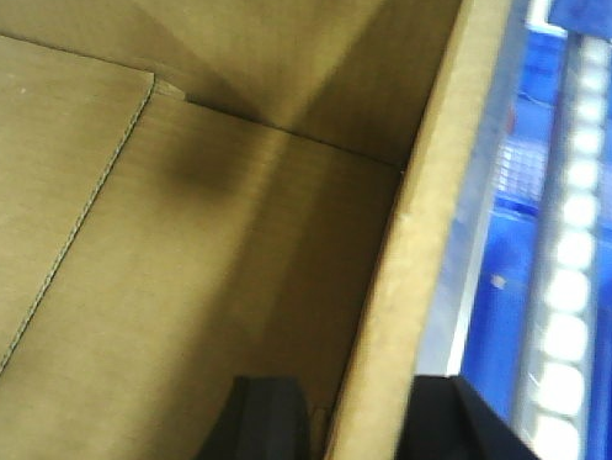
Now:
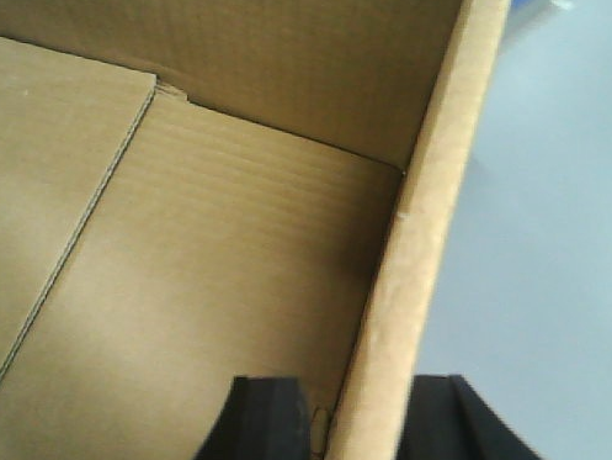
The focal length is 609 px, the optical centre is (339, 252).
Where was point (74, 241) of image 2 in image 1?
[72, 239]
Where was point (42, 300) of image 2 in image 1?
[40, 298]
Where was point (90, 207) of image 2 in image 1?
[88, 205]
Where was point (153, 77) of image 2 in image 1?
[151, 75]
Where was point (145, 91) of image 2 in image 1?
[143, 90]
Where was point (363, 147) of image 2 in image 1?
[358, 144]
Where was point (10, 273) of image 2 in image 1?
[6, 270]
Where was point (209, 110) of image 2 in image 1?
[204, 107]
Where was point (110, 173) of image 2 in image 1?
[108, 171]
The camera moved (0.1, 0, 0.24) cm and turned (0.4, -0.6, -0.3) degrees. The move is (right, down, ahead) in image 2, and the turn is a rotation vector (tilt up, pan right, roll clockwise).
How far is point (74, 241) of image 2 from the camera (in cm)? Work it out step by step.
In image 1: (72, 239)
Lens distortion: small
Corrected for the turn = (72, 239) rotated by (-0.4, 0.6, 0.3) degrees = (80, 242)
Shift in x = 80 − 74 = 6 px, too small to triangulate
Estimated depth ≈ 30.6 cm
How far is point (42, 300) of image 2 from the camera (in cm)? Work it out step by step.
In image 1: (40, 298)
Lens distortion: small
Corrected for the turn = (40, 298) rotated by (-0.4, 0.6, 0.3) degrees = (47, 300)
Shift in x = 47 − 42 = 5 px, too small to triangulate
Estimated depth ≈ 29.4 cm
